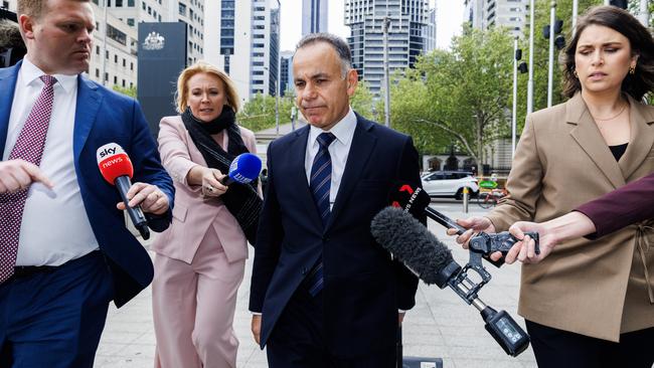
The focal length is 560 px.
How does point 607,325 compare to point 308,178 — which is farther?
point 308,178

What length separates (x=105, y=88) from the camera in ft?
8.42

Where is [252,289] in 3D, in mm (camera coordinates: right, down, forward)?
(-355, 498, 2668)

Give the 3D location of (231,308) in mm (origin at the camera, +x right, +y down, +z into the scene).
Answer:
(-586, 766, 3475)

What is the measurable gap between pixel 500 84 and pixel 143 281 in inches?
1640

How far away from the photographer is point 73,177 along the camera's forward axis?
89.9 inches

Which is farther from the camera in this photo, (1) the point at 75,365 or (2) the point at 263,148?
(2) the point at 263,148

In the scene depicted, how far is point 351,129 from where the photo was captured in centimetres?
255

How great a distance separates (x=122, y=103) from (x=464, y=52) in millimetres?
41481

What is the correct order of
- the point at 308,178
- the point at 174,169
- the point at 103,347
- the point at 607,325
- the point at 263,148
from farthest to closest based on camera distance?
the point at 263,148, the point at 103,347, the point at 174,169, the point at 308,178, the point at 607,325

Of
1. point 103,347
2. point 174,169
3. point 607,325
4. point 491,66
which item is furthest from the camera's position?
point 491,66

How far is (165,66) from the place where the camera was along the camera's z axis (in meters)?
12.7

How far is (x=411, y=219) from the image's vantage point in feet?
6.46

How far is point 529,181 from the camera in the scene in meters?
2.39

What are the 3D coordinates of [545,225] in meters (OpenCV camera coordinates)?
(0.77, 0.15, 1.97)

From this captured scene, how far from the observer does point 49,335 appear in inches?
83.5

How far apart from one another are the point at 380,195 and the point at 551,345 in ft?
3.01

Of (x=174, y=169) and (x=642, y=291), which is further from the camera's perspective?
(x=174, y=169)

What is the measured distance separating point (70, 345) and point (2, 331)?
245 mm

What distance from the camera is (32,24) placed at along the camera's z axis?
227 centimetres

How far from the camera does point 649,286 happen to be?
7.06 ft

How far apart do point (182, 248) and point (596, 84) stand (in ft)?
7.88

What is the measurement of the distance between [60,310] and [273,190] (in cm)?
100
